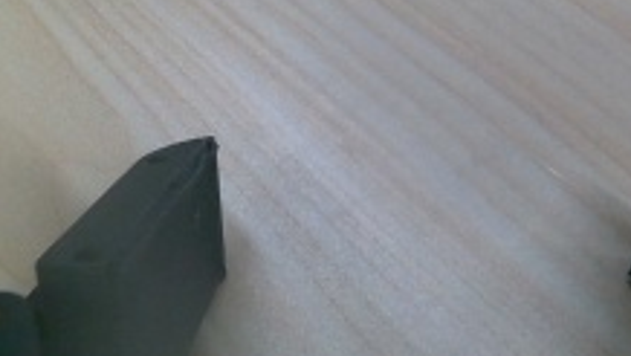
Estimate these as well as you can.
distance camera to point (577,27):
12.4 centimeters
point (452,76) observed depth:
12.1 centimeters
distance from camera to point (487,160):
11.3 centimeters
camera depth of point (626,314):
9.8 centimeters
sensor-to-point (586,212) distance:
10.7 centimeters
